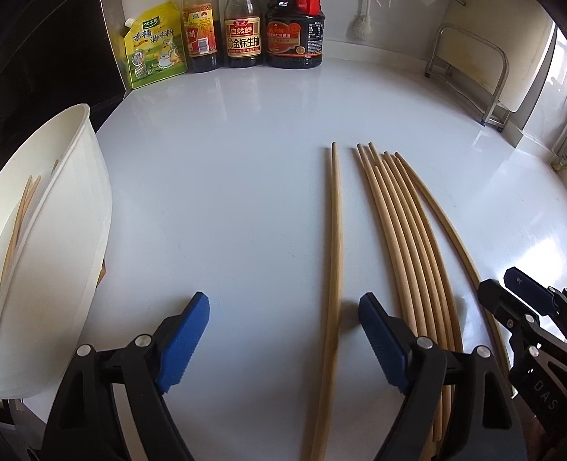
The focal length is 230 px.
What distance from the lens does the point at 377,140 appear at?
20.2 centimetres

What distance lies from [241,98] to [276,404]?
30.1cm

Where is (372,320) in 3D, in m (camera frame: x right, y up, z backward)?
(0.042, -0.042, -0.096)

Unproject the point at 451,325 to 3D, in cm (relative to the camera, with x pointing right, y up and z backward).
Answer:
(10.5, -5.9, -10.5)

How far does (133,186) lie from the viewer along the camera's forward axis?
17.1cm

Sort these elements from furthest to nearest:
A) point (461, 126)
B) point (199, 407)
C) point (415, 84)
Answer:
point (415, 84) → point (461, 126) → point (199, 407)

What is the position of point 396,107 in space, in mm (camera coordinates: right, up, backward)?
(152, 167, -249)

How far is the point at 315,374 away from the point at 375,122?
245mm

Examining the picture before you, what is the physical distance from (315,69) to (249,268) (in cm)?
35.5

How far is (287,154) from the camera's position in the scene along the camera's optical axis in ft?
0.61

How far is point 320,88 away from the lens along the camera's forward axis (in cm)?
26.5

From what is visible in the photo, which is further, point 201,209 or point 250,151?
point 250,151

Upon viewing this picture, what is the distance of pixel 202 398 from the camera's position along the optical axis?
0.09 m

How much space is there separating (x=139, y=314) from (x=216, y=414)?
2.94 inches

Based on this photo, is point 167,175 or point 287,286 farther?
point 167,175

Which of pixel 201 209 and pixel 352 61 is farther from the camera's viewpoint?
pixel 352 61

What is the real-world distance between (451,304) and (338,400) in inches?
3.54

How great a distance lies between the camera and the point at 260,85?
10.71 inches

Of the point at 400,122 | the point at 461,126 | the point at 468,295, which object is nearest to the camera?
the point at 468,295

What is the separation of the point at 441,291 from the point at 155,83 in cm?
51.9

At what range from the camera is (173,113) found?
23.9 cm

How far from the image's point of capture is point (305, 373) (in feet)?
0.33

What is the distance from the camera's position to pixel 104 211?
0.414 ft
